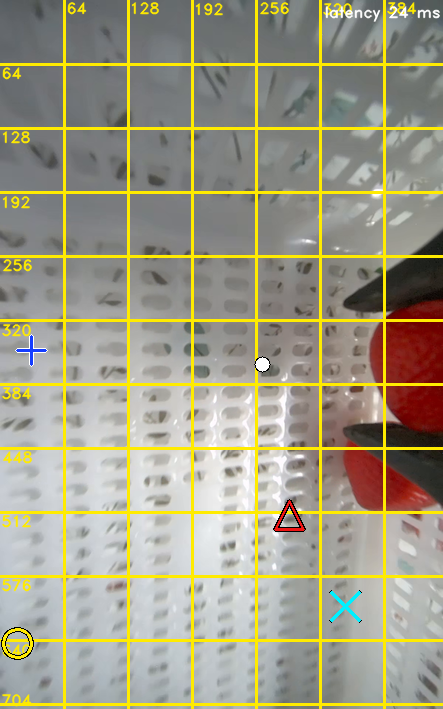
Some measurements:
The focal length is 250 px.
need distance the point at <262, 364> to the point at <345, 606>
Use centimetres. about 15.4 cm
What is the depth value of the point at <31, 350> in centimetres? about 9.0 cm
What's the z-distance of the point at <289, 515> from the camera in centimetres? about 12.8 cm
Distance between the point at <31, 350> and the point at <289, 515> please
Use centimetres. about 13.3 cm
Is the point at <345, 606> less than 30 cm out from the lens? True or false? true
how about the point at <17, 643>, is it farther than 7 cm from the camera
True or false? true
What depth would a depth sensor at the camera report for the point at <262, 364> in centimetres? about 11.5 cm
